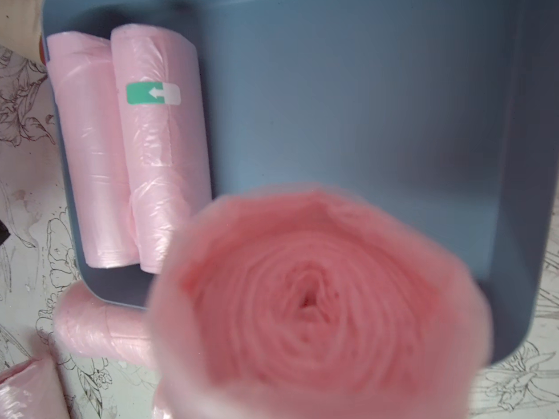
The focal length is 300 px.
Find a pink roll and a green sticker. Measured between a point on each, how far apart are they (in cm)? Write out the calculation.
Pink roll: pixel (156, 64), depth ~ 15.9 cm
Green sticker: pixel (141, 91), depth ~ 16.2 cm
Offset in the image plane ~ 1.6 cm
Depth offset = 16.2 - 15.9 = 0.3 cm
Distance = sqrt(offset in the image plane**2 + depth offset**2) = sqrt(1.6**2 + 0.3**2) = 1.6 cm
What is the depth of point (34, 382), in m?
0.281
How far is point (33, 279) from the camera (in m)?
0.297
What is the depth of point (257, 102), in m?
0.187
